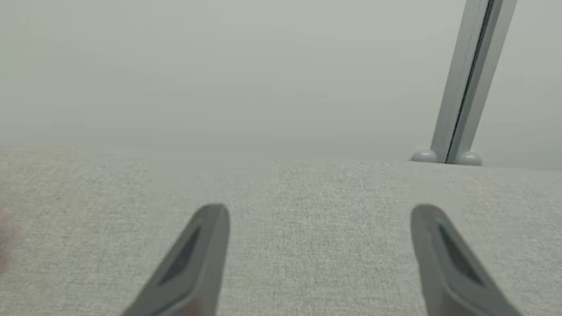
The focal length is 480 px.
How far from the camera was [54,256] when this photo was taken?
10.36 inches

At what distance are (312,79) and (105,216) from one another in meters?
0.41

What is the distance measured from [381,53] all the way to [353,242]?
412 mm

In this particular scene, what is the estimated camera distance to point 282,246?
274mm

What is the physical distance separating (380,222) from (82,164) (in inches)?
8.78

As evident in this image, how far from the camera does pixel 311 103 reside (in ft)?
2.20

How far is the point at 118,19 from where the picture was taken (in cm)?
63.2

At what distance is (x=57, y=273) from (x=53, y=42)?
1.573 ft

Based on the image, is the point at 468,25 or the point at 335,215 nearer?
the point at 335,215

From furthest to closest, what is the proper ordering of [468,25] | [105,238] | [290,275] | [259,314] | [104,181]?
[468,25] → [104,181] → [105,238] → [290,275] → [259,314]

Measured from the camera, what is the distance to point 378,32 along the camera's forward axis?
2.042 ft

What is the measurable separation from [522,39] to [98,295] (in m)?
0.61

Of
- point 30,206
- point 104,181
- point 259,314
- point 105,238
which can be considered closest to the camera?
point 259,314

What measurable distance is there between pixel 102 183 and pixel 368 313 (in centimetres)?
20.9

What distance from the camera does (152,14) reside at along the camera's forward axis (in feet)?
2.06

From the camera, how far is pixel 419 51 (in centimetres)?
63.1

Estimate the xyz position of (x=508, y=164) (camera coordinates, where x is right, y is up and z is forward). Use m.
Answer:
(0.352, -0.010, 0.703)

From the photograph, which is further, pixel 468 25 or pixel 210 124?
pixel 210 124

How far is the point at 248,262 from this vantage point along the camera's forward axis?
260mm

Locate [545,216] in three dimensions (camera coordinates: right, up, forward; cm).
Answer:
(18.9, -4.2, 31.9)

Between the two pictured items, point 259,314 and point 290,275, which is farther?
point 290,275

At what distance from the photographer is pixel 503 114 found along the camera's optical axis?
0.67m

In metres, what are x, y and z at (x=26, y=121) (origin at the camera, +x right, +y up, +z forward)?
(-0.346, 0.049, 0.701)
